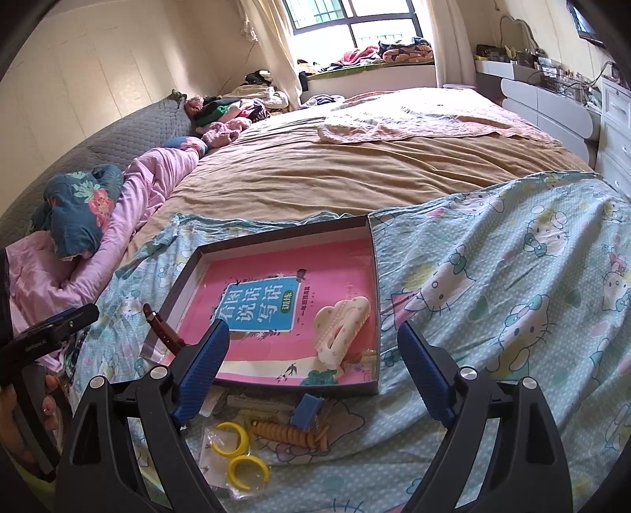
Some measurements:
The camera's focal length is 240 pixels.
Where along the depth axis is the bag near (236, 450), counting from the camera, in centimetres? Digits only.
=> 15.7
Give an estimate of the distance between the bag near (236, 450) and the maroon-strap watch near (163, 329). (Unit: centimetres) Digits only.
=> 16.8
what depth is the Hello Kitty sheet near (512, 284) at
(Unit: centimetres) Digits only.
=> 20.2
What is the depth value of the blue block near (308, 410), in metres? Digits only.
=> 0.163
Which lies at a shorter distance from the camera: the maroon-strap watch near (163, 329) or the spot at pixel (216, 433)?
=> spot at pixel (216, 433)
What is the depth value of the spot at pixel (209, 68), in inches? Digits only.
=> 79.4
